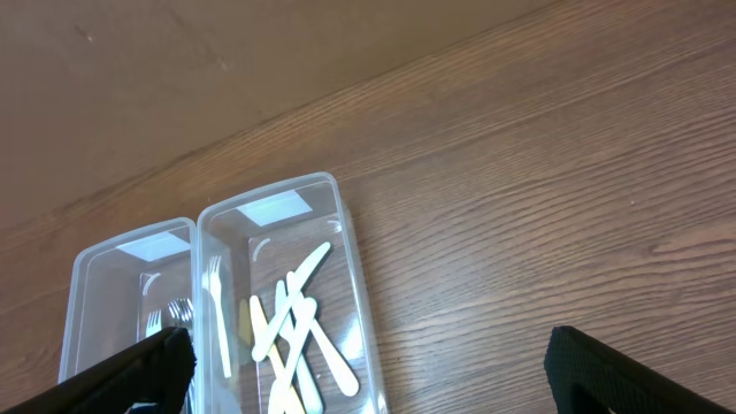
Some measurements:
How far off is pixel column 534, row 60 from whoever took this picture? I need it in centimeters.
about 53cm
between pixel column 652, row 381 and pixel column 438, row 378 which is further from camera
pixel column 438, row 378
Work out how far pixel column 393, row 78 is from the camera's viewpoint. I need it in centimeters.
about 59cm
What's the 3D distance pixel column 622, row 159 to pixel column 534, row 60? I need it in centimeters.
about 19cm
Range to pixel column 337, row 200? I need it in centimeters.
about 43cm
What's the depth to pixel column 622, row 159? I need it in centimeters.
about 45cm
